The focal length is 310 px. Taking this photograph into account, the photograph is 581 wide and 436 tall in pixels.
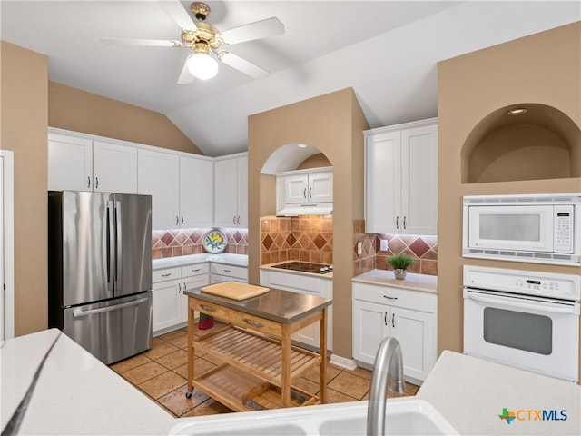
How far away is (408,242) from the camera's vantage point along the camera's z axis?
3482 mm

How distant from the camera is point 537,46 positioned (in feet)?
7.18

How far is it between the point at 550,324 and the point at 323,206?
2167 mm

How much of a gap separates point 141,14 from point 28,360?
238cm

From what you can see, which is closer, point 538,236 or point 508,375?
point 508,375

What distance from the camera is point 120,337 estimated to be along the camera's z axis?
126 inches

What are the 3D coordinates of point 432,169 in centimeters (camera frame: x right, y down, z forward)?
(136, -47, 293)

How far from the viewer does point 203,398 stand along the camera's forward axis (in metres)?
2.59

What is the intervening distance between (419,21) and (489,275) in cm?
205

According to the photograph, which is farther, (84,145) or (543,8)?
(84,145)

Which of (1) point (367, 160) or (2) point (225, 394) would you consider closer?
(2) point (225, 394)

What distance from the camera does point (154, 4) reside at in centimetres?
222

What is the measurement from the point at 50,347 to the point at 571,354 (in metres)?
3.01

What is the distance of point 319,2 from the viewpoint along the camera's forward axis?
2.21 metres

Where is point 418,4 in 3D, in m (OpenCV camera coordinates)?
(0.93, -1.56, 2.23)

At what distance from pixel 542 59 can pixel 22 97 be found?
415 centimetres

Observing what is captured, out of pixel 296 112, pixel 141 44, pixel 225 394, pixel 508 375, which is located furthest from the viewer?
pixel 296 112

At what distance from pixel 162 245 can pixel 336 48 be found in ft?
11.4

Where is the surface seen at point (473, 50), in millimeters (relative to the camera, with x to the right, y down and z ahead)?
(1459, -1336, 2438)

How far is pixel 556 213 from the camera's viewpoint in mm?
2049

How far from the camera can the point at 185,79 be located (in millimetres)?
2418

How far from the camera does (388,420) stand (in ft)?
3.14

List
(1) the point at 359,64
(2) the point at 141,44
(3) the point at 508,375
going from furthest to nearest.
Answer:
(1) the point at 359,64, (2) the point at 141,44, (3) the point at 508,375
